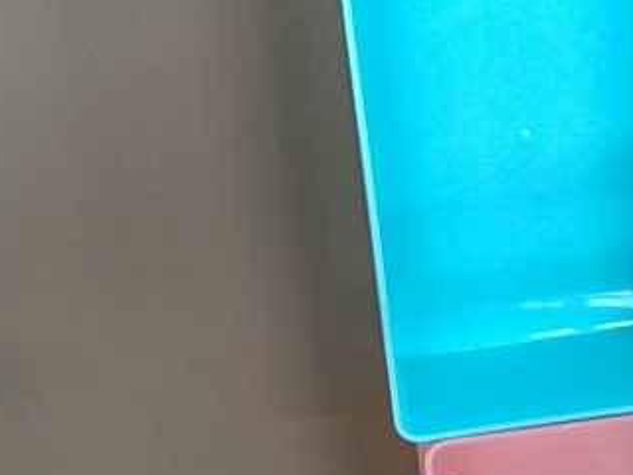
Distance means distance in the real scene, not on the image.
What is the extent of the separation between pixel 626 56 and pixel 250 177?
0.26 metres

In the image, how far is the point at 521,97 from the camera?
525mm

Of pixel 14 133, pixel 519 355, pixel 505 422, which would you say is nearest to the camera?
pixel 505 422

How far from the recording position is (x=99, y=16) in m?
0.49

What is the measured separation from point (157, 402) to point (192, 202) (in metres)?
0.15

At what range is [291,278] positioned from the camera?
0.54m

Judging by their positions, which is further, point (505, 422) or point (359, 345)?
point (359, 345)

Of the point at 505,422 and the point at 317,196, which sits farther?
the point at 317,196

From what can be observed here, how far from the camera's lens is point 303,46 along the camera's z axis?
1.655ft

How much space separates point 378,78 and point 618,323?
248mm

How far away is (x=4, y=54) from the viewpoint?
1.611 ft

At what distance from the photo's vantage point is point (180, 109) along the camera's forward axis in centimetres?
50.9

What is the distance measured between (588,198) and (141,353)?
333mm

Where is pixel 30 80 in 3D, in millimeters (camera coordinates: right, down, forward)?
(-192, -106, 496)

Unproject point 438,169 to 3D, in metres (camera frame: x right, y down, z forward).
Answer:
(0.082, -0.047, 0.534)

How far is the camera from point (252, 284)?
21.35 inches

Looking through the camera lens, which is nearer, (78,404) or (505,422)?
(505,422)

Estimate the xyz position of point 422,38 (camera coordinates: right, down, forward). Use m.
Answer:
(0.069, -0.132, 0.511)

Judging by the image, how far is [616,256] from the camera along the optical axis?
55.7cm

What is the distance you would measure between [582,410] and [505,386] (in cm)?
5.3

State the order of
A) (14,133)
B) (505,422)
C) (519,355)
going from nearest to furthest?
1. (505,422)
2. (14,133)
3. (519,355)

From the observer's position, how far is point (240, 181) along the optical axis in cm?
52.3

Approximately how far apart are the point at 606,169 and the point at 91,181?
1.158 ft
